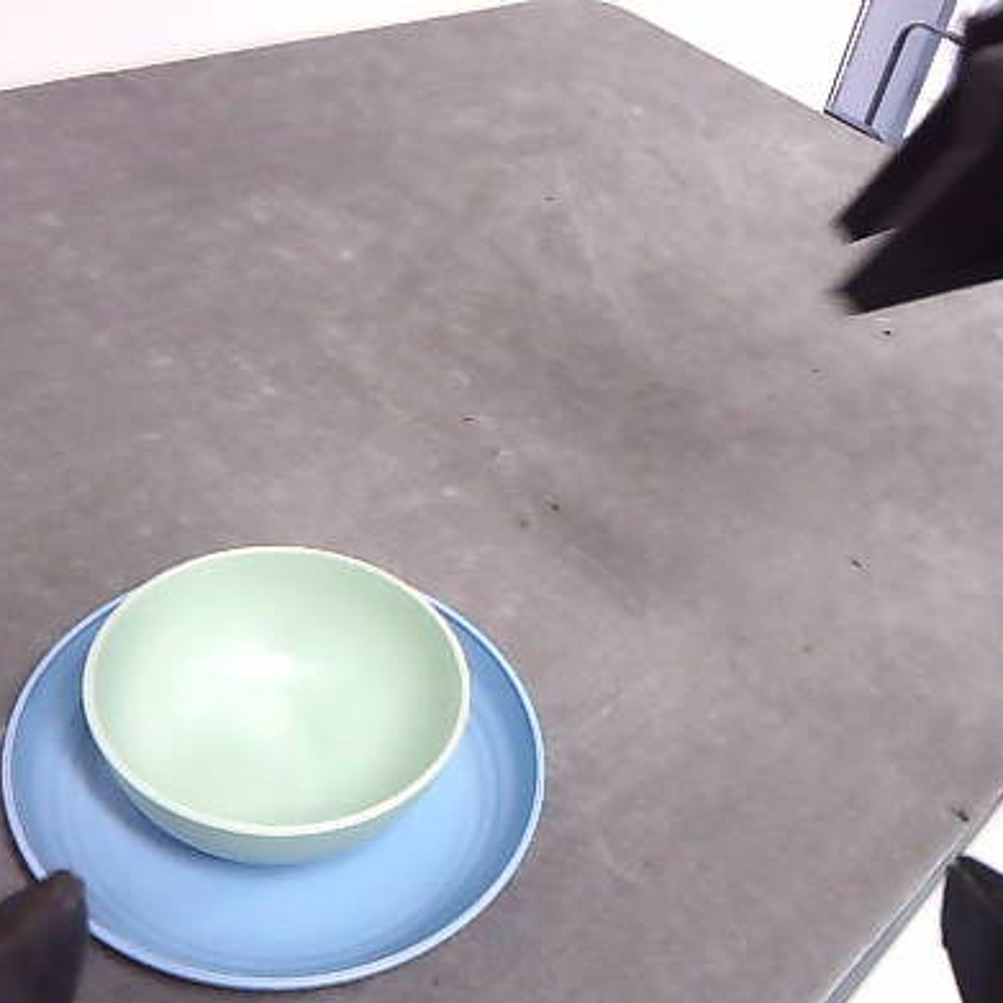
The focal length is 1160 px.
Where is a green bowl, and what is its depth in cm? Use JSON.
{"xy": [275, 691], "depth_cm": 48.5}
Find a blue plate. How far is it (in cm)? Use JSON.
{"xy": [201, 917], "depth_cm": 41.5}
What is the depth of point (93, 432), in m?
0.585
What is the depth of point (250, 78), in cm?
89.9
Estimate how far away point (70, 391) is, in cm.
60.4
